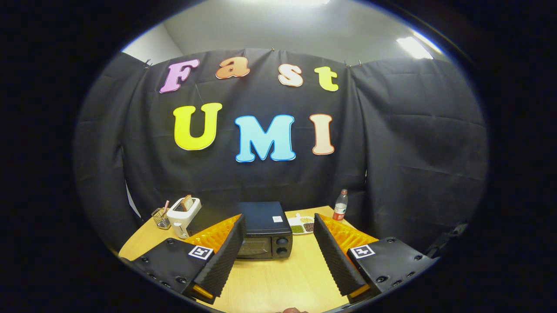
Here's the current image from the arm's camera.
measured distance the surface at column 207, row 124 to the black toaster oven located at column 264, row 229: 711 mm
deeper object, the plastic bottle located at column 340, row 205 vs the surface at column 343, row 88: The surface at column 343, row 88
